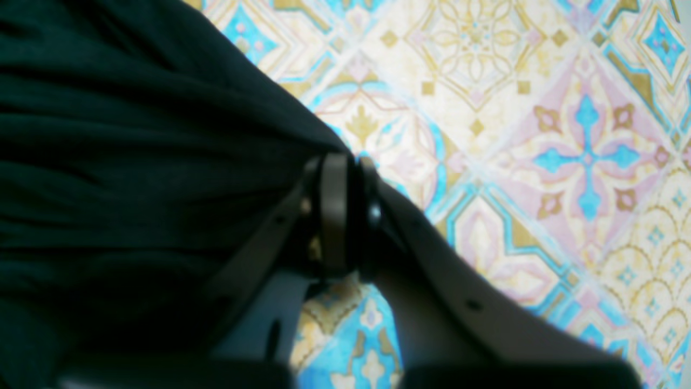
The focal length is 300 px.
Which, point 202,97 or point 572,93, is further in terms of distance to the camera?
point 572,93

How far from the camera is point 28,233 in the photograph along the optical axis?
0.136 meters

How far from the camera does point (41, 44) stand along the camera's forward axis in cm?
13.5

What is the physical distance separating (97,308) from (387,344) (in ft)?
0.472

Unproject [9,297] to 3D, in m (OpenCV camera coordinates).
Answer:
(-0.156, 0.048, 0.135)

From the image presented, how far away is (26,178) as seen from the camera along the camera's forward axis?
0.443 ft

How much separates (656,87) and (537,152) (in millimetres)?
80

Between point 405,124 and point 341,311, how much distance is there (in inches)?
4.14

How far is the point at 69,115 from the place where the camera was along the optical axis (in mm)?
137

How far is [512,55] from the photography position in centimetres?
16.0

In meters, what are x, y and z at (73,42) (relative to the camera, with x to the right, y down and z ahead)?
(-0.127, -0.071, 0.136)

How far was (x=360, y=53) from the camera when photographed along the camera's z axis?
157 millimetres

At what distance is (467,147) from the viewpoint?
6.28 inches

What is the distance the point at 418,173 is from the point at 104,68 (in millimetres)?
159

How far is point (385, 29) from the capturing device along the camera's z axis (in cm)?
15.8

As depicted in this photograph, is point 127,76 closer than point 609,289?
Yes

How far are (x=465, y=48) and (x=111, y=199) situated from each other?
0.641ft

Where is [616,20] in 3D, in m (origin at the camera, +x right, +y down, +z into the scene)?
(0.152, -0.098, 0.163)

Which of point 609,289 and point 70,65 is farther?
point 609,289

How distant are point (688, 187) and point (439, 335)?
0.207 meters

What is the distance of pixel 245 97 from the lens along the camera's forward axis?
14.0 cm
